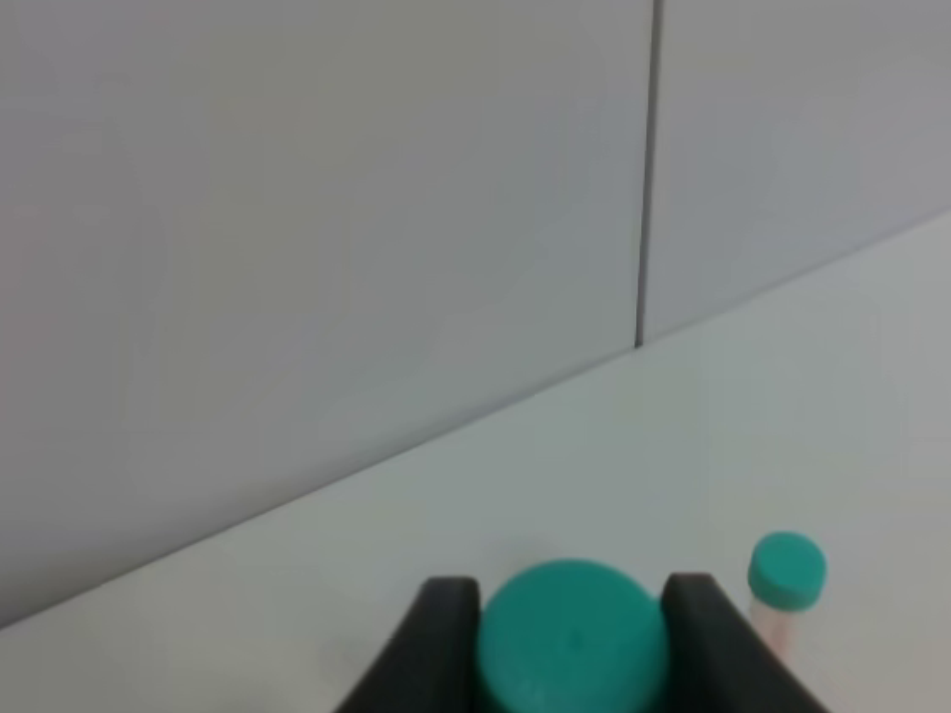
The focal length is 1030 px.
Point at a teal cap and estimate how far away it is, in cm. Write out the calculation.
Pixel: (574, 652)
Edge pixels: (479, 674), (665, 674)
Size in the image = 665 − 479 = 186 px
Physical size ≈ 1.8 cm
Distance from the camera = focal length × physical size ÷ size in the image = 1030 × 1.8 ÷ 186 = 10.0 cm
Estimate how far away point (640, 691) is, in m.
0.098
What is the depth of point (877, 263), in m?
0.581
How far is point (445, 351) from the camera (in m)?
0.473
